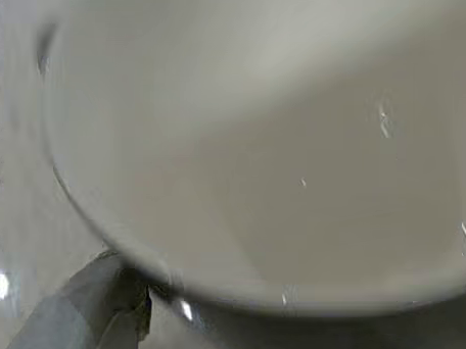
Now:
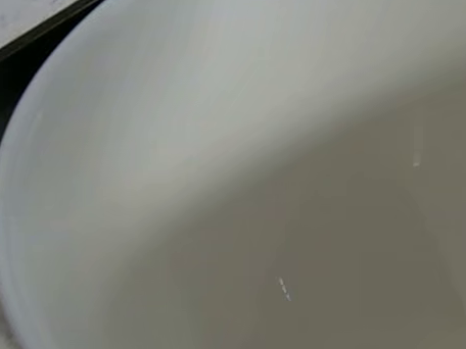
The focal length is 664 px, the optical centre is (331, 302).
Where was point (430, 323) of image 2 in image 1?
out of view
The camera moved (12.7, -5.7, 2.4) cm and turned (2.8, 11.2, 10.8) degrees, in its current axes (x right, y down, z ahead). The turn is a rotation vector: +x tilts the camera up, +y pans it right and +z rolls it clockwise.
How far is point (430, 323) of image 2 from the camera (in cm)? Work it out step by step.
Same point in image 1: out of view, so can't triangulate
Depth by eye ≈ 15.2 cm
